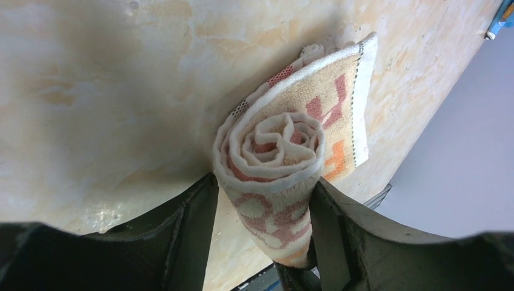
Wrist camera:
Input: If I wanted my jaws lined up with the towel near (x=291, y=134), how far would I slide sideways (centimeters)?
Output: Right: 1.5 centimeters
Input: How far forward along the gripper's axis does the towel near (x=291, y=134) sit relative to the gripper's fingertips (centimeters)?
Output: 0.9 centimeters
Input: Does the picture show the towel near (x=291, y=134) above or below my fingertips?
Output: Above
